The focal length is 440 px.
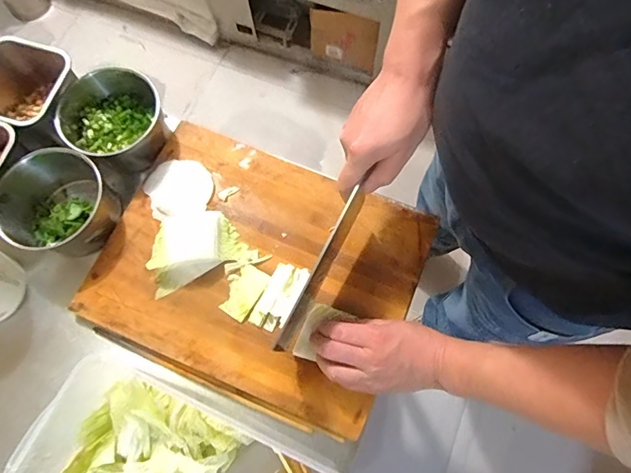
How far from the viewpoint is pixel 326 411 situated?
53.0cm

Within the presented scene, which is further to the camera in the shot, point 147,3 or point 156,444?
point 147,3

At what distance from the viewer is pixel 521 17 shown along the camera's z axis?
252mm

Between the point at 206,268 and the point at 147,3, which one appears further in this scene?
the point at 147,3

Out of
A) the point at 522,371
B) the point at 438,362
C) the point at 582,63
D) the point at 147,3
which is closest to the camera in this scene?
the point at 582,63

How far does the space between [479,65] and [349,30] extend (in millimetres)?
1309

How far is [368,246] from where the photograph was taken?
0.590 meters

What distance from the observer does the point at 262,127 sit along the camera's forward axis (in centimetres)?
166.6

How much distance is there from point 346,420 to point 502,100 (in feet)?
1.326

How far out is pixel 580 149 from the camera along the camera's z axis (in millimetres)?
224

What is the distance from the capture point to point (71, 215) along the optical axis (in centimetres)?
60.7

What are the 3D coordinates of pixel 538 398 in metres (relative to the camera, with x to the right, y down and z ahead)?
(0.202, 0.147, 0.386)

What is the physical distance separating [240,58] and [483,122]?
1593 millimetres

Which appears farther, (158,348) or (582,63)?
(158,348)

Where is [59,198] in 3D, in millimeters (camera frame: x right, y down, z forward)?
(-362, -54, 641)

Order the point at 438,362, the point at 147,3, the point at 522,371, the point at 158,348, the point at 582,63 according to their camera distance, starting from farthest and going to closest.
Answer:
the point at 147,3 → the point at 158,348 → the point at 438,362 → the point at 522,371 → the point at 582,63

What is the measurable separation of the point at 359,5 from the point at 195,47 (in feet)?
2.417

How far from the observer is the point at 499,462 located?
48.72 inches

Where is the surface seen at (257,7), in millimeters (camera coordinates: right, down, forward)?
(-202, -808, 1561)

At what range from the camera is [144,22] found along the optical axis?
70.46 inches

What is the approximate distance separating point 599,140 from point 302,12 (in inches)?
63.74

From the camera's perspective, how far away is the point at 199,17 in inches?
65.87

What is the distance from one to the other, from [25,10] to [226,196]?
1784mm
